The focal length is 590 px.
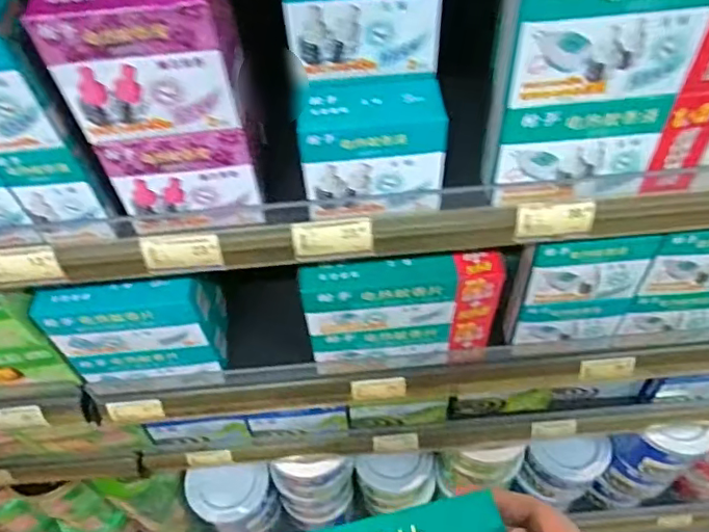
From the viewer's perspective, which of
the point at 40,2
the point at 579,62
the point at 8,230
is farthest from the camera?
the point at 8,230

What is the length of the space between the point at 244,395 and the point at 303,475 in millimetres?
253

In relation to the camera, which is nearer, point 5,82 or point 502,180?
point 5,82

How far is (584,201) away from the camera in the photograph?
50.4cm

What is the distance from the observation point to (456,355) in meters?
0.73

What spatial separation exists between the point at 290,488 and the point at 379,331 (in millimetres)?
515

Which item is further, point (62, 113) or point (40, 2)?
point (62, 113)

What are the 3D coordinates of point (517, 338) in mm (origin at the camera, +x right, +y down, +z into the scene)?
(198, 88, 714)

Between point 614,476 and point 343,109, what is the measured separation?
96.9 centimetres

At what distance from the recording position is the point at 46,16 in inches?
14.15

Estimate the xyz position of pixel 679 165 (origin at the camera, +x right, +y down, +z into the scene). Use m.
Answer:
(0.272, -0.084, 0.489)

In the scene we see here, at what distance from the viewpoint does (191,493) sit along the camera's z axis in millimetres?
1038

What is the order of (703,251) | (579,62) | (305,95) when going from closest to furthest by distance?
1. (579,62)
2. (305,95)
3. (703,251)

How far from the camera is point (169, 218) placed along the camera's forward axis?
506mm

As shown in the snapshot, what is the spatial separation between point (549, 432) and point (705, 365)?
0.804 ft

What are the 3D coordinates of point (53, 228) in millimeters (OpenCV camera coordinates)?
(-257, -32, 500)

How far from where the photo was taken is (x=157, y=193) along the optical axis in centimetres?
48.1

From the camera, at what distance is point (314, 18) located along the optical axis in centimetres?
42.4

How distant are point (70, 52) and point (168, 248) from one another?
0.18 metres

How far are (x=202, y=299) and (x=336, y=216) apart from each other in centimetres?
23.2

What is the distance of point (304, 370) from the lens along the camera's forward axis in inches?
28.66

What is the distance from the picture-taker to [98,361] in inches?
26.72
